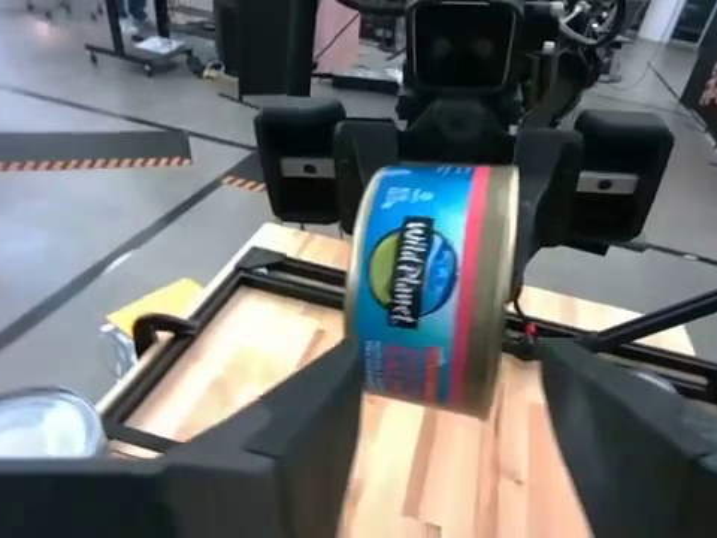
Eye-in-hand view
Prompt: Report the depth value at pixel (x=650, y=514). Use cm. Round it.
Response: Around 6 cm.

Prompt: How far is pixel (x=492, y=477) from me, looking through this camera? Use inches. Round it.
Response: Around 21 in.

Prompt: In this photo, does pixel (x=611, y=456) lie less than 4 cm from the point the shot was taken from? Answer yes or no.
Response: No.

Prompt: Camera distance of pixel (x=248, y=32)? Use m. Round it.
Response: Around 3.67 m.

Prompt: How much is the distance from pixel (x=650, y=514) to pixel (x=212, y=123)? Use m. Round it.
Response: Around 3.71 m.

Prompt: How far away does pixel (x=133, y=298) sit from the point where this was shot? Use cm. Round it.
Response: Around 199 cm.

